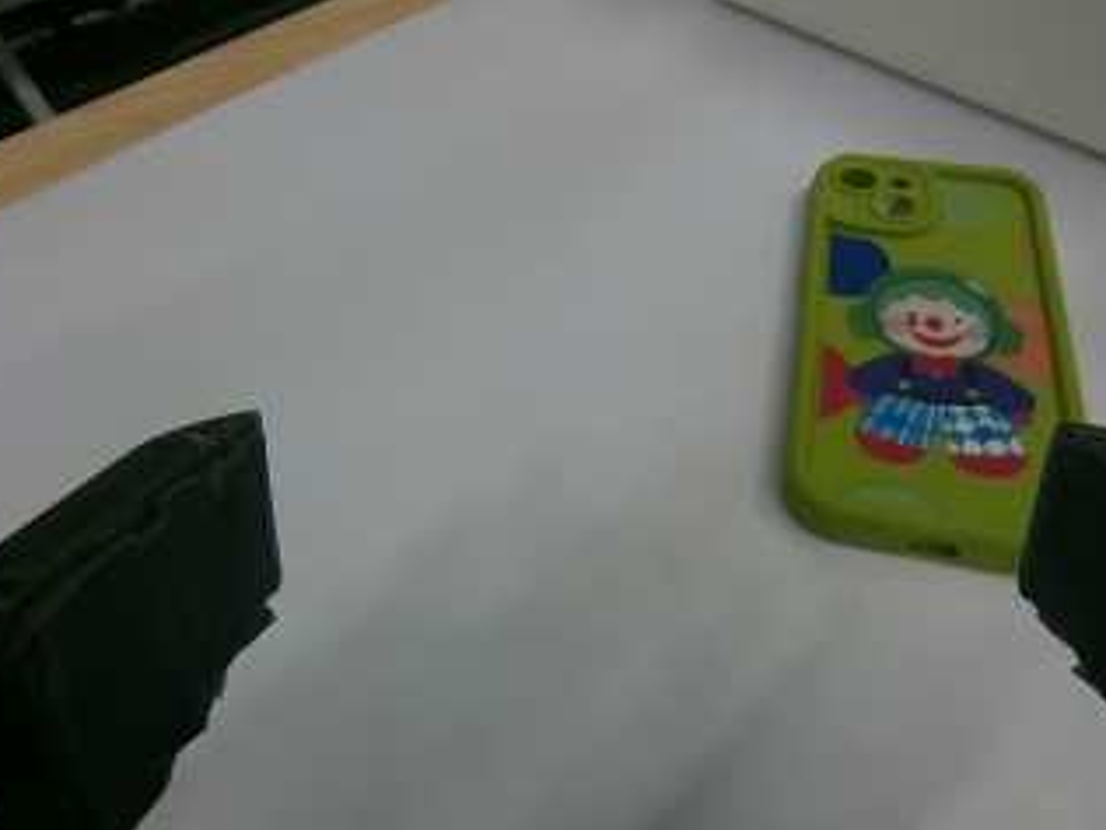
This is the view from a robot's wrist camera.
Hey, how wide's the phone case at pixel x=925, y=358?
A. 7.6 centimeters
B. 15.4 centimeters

A

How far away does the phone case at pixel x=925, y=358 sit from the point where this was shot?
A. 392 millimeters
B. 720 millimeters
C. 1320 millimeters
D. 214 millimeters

D

